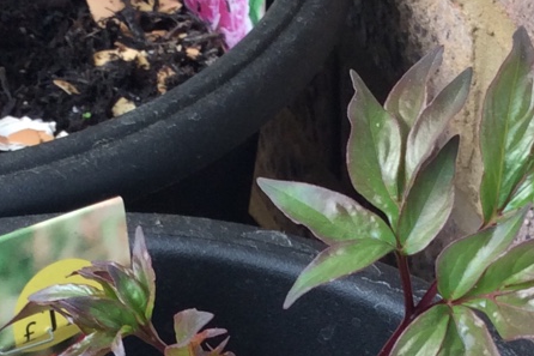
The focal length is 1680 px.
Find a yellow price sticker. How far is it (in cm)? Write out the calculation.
Location: (48, 319)
Opposite edges: (28, 348), (71, 258)
Apparent span = √((71 − 28)² + (348 − 258)²) = 100 px
Actual span ≈ 4.1 cm
Depth = focal length × actual span ÷ apparent span = 1680 × 4.1 ÷ 100 = 68.9 cm
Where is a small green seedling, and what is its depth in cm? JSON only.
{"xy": [431, 317], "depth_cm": 50.7}
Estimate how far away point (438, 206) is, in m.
0.525
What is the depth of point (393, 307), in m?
0.705
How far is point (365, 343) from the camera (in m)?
0.726
